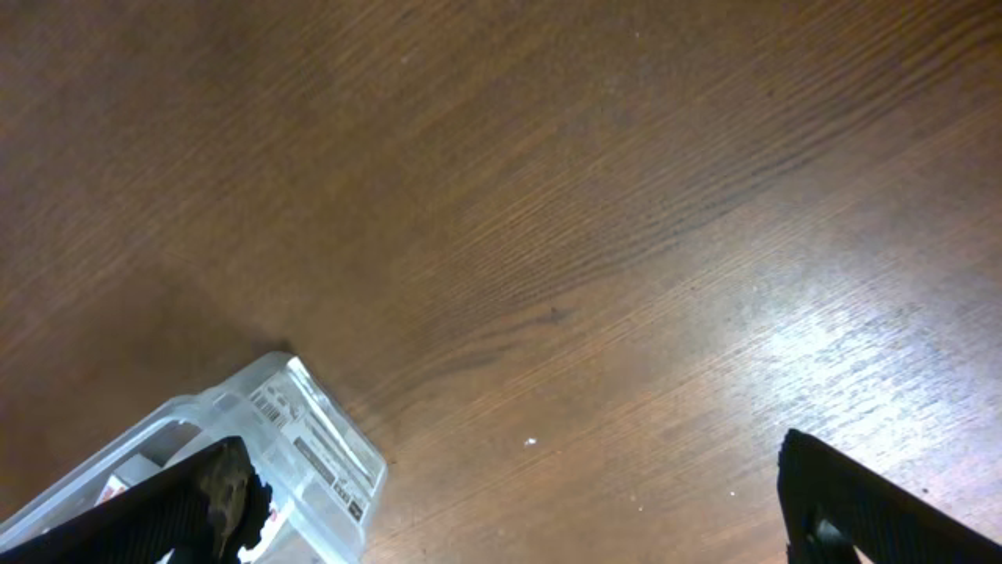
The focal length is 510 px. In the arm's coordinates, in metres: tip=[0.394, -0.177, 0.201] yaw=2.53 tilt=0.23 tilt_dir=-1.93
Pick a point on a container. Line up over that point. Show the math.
Container: pixel (318, 462)
Going straight down, the gripper lands at: (518, 266)
Error right in the picture ≈ -0.103 m
Error up in the picture ≈ -0.098 m
Picture right, in the arm's axes = (cos(yaw), sin(yaw)) = (cos(2.53), sin(2.53)) = (-0.819, 0.574)
Picture up, in the arm's axes = (-sin(yaw), cos(yaw)) = (-0.574, -0.819)
Move = error right × picture right + error up × picture up = -0.103 × (-0.819, 0.574) + (-0.098) × (-0.574, -0.819) = (0.141, 0.021) m
Goal = tip + move = (0.394, -0.177) + (0.141, 0.021) = (0.535, -0.156) m
Length of the move = √(0.141² + 0.021²) = 0.143 m
Lined up to begin with (within 0.02 m)? 0.143 ≥ 0.02, so no
